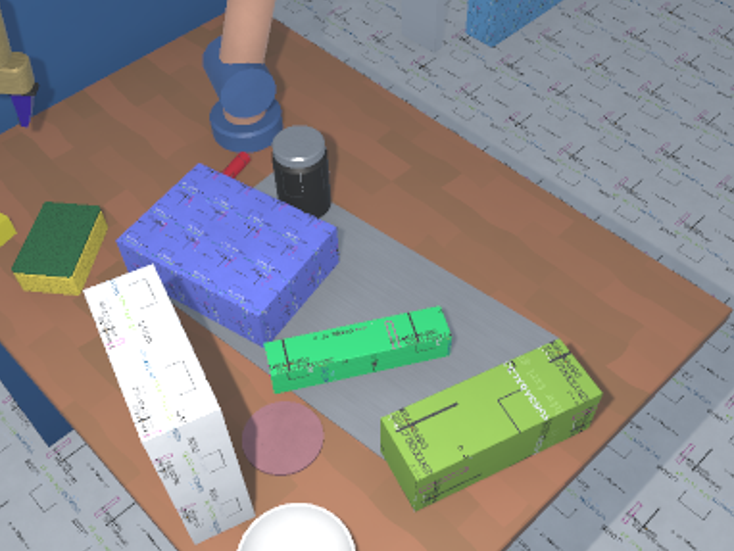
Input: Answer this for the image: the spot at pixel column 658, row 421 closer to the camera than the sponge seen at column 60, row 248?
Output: No.
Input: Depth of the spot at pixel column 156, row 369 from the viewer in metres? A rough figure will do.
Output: 0.66 m.
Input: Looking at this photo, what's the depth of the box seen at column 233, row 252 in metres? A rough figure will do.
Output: 0.94 m.
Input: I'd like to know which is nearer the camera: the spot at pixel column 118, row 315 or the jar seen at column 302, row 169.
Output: The spot at pixel column 118, row 315.
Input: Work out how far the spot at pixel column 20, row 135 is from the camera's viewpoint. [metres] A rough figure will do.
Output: 1.17 m.
